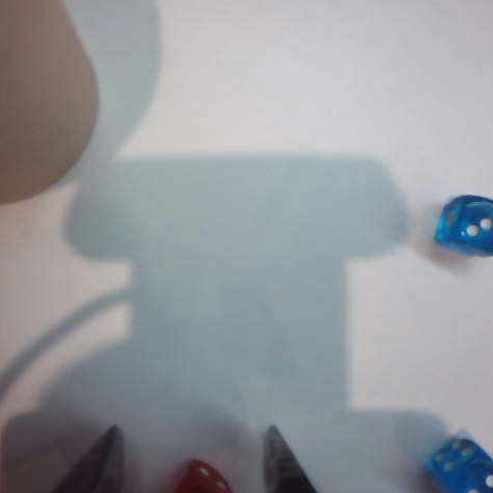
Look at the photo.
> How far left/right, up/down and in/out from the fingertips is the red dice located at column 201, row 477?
Right 0.0 centimetres, then down 2.1 centimetres, then forward 0.2 centimetres.
